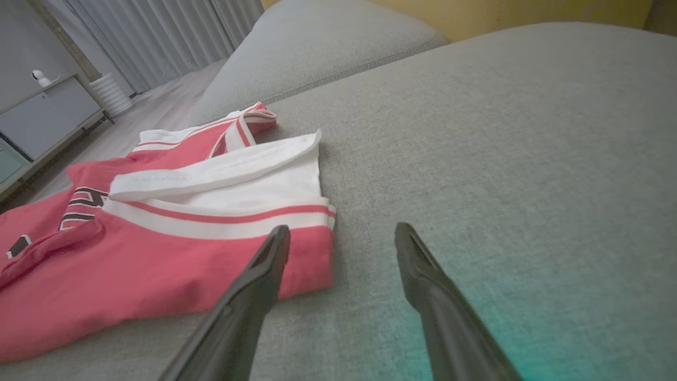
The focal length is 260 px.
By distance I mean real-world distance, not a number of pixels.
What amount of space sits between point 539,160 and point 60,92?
3.091 metres

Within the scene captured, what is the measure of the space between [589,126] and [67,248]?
0.330 metres

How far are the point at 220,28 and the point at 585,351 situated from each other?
3822 mm

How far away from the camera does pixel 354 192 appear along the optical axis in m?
0.150

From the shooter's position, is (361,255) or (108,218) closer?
(361,255)

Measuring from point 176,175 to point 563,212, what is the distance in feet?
0.678

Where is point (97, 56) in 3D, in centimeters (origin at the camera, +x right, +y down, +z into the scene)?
(-266.4, -171.6, 272.3)

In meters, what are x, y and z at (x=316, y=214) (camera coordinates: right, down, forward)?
(-0.011, 0.001, 0.121)

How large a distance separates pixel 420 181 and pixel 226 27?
3.709 metres

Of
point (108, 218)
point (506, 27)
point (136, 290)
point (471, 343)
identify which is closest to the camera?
point (471, 343)

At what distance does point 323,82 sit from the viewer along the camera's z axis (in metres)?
0.476

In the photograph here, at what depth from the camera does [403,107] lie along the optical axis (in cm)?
20.4

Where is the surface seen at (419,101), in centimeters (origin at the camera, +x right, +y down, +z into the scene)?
(6.4, -8.8, 20.6)

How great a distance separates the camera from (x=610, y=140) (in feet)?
0.424

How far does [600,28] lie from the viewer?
0.244m

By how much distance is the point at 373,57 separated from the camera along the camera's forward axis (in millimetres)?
474

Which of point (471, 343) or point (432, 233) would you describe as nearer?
point (471, 343)

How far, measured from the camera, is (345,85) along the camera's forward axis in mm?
286

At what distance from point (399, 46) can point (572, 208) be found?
1.544ft

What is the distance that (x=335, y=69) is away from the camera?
0.479 m

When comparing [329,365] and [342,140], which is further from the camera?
[342,140]

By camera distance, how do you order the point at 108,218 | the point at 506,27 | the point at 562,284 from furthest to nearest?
the point at 506,27 > the point at 108,218 > the point at 562,284

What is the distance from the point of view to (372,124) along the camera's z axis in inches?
7.77
